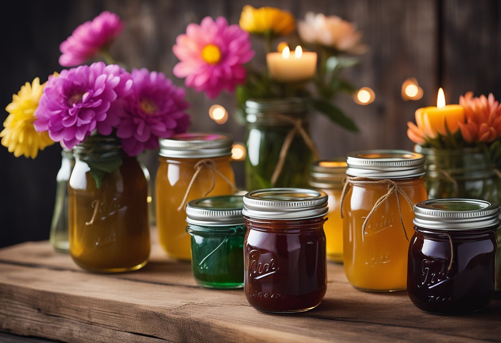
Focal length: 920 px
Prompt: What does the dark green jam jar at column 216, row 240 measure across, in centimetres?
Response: 4.9 centimetres

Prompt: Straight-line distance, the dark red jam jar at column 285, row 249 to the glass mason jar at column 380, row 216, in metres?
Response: 0.102 metres

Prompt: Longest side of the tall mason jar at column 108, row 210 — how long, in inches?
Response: 5.4 inches

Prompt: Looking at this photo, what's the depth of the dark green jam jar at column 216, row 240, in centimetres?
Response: 85.0 centimetres

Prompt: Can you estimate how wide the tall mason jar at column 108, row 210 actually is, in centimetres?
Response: 7.8 centimetres

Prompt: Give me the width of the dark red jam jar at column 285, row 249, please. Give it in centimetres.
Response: 7.0 centimetres

